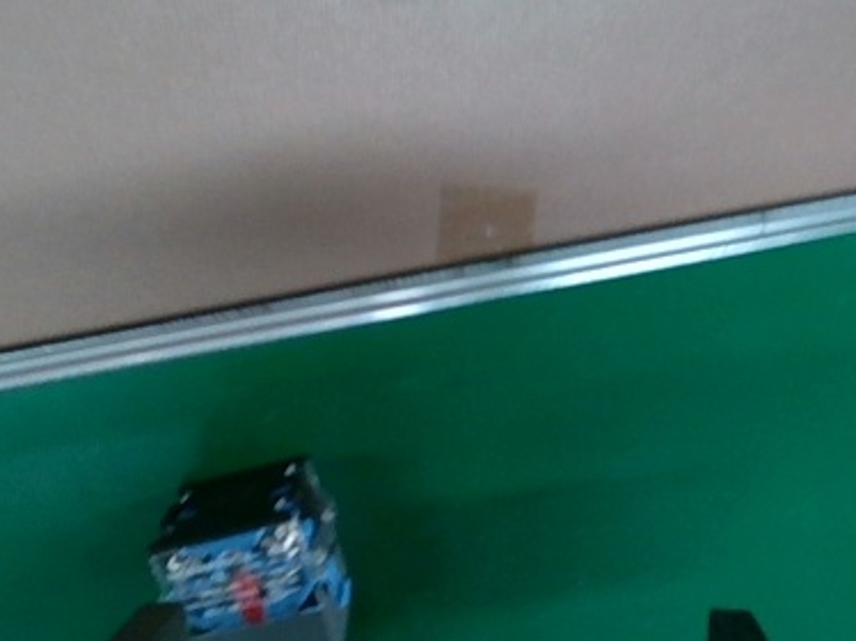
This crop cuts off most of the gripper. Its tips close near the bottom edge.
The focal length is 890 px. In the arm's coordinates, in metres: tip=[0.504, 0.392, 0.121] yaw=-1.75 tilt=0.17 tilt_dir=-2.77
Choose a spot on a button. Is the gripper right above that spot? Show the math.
Button: at (268, 616)
Going straight down, the gripper lands at: (447, 490)
Gap right in the image: about -0.041 m
Gap up in the image: about -0.017 m
Image right, in the arm's axes = (cos(yaw), sin(yaw)) = (cos(-1.75), sin(-1.75)) = (-0.178, -0.984)
Image up, in the arm's axes = (-sin(yaw), cos(yaw)) = (0.984, -0.178)
Move = gap right * image right + gap up * image up = -0.041 * (-0.178, -0.984) + (-0.017) * (0.984, -0.178) = (-0.009, 0.043) m
Target = tip + move = (0.504, 0.392) + (-0.009, 0.043) = (0.495, 0.435) m
Length of the move = sqrt((-0.009)^2 + 0.043^2) = 0.044 m
Lined up (within 0.02 m)? 0.044 >= 0.02, so no
